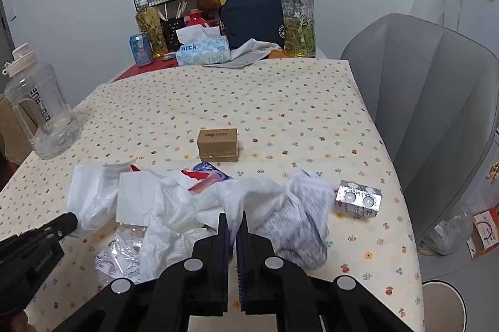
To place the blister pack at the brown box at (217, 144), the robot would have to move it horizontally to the left in the image.
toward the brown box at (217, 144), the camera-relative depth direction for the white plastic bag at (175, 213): farther
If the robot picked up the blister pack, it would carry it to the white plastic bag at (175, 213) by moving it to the left in the frame.
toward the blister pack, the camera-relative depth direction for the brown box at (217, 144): closer
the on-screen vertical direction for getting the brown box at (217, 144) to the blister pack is down
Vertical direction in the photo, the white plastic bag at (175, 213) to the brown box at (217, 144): up.
